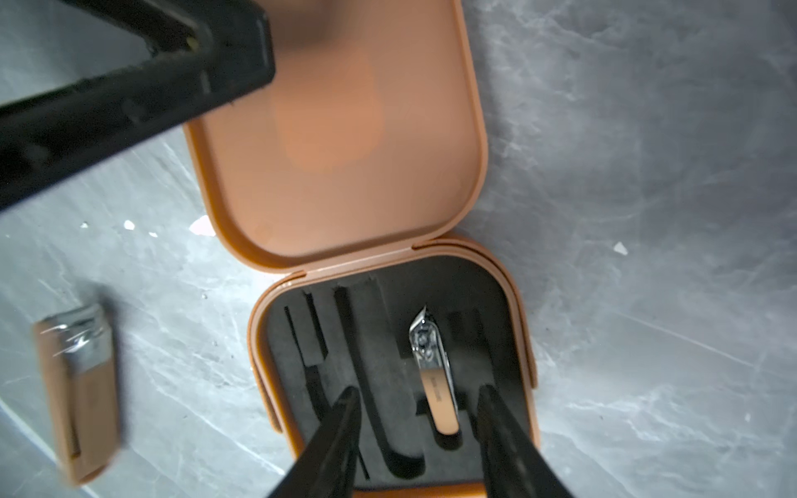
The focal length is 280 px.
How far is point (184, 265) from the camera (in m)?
0.126
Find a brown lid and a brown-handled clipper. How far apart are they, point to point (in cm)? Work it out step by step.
Brown lid: at (341, 163), depth ≈ 10.4 cm
Brown-handled clipper: at (424, 333), depth ≈ 10.5 cm
Offset in the image plane ≈ 6.7 cm
Depth offset = 10.5 − 10.4 = 0.1 cm
Total distance = √(offset in the image plane² + depth offset²) = √(6.7² + 0.1²) = 6.7 cm
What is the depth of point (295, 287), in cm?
10.8
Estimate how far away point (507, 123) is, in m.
0.106
